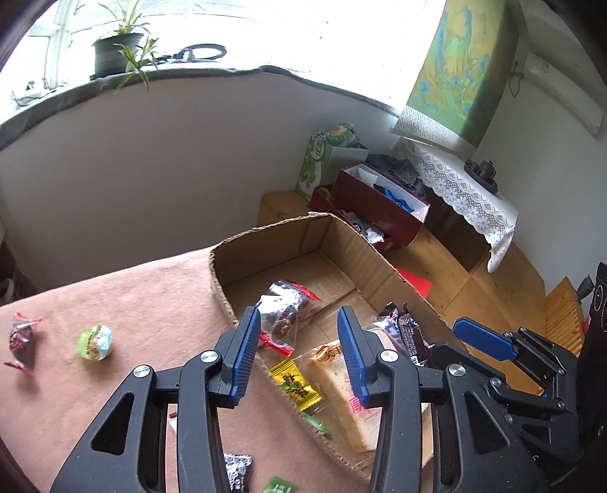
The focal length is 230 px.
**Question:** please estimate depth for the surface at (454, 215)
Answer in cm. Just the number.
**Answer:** 112.0

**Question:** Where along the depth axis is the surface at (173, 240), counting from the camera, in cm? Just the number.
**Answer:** 74.0

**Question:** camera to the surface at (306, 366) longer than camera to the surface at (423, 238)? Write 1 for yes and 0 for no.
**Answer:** 0

